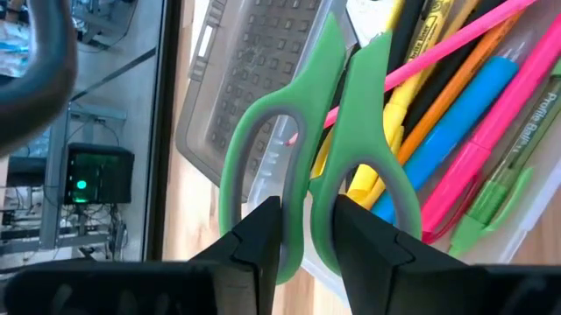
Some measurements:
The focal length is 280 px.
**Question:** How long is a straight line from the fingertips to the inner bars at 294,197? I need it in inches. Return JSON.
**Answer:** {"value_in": 0.5}

